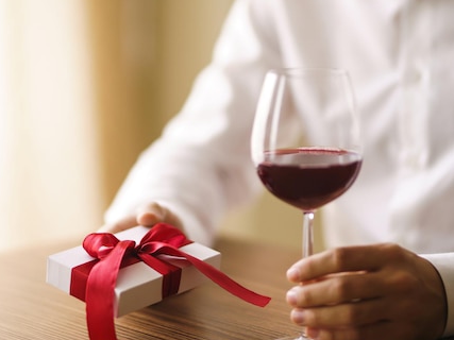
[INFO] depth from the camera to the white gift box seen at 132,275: 36 inches
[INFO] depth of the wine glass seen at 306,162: 35 inches
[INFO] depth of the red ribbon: 37 inches
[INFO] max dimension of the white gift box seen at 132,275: 5 inches
